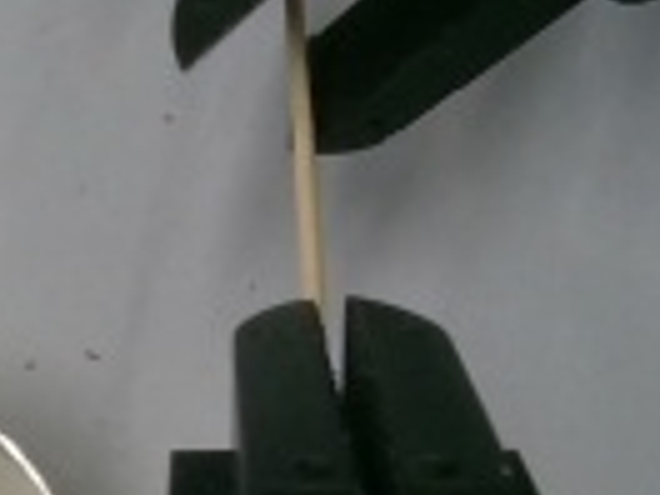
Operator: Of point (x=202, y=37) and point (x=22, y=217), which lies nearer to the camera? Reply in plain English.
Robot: In the comparison between point (x=202, y=37) and point (x=22, y=217), the closer to the camera is point (x=202, y=37).
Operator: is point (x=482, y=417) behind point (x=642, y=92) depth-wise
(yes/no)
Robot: No.
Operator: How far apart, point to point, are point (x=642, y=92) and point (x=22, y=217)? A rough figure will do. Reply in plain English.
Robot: The direct distance between point (x=642, y=92) and point (x=22, y=217) works out to 100 millimetres.
